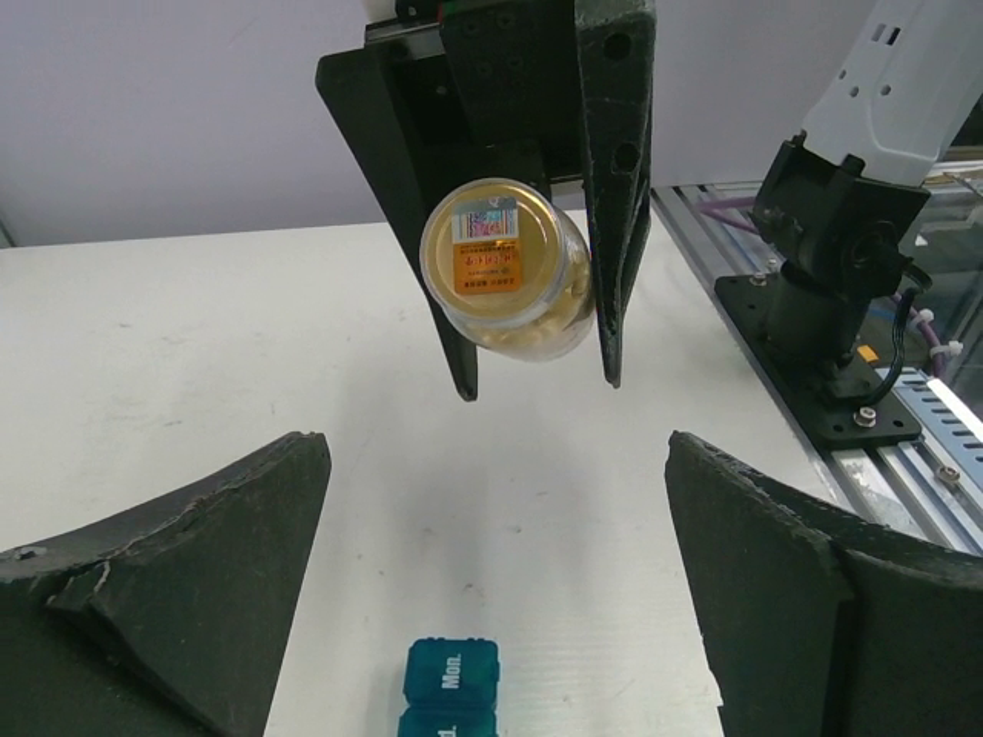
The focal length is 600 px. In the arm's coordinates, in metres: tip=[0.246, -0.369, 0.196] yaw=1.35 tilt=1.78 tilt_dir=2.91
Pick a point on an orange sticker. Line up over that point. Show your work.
Orange sticker: pixel (486, 267)
Going straight down, the gripper lands at: (520, 735)
Gap right in the image ≈ 0.000 m
Gap up in the image ≈ 0.038 m
Image right, in the arm's axes = (cos(yaw), sin(yaw)) = (cos(1.35), sin(1.35)) = (0.219, 0.976)
Image up, in the arm's axes = (-sin(yaw), cos(yaw)) = (-0.976, 0.219)
Move = gap right · image right + gap up · image up = 0.000 · (0.219, 0.976) + 0.038 · (-0.976, 0.219) = (-0.037, 0.008) m
Target = tip + move = (0.246, -0.369) + (-0.037, 0.008) = (0.209, -0.361) m
Distance to move = √((-0.037)² + 0.008²) = 0.038 m
Lined up already (within 0.02 m)? 0.038 ≥ 0.02, so no
